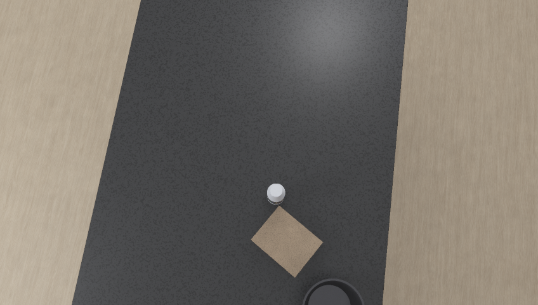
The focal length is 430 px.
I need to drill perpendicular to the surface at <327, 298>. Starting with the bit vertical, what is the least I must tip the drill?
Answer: 0 degrees.
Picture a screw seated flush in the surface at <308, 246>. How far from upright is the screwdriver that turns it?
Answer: 0 degrees.
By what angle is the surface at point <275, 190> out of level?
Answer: 0 degrees.
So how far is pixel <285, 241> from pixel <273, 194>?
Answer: 14.4 cm.
